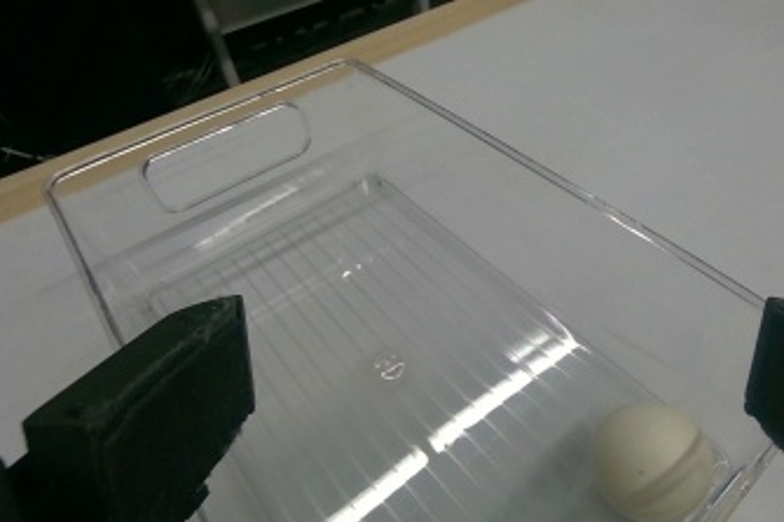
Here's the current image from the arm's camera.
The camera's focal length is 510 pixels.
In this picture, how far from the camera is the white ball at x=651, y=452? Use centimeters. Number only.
16.8
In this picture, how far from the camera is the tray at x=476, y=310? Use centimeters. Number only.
25.9
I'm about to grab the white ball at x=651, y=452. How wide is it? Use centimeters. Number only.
3.9
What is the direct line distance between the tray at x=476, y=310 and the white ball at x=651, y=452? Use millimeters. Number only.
114
